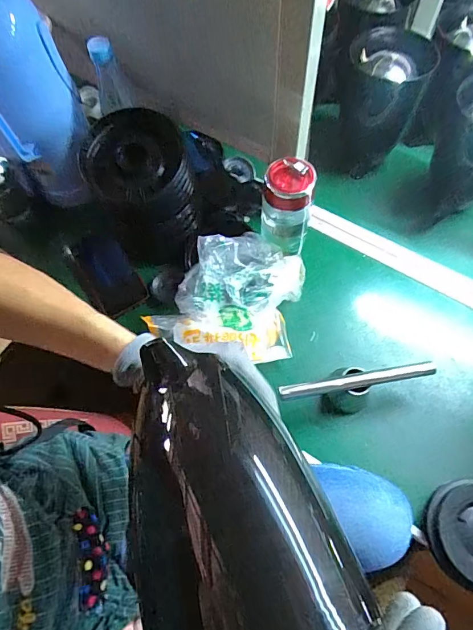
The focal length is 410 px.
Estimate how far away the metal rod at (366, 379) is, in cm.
52.3
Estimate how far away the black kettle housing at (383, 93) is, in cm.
71.3
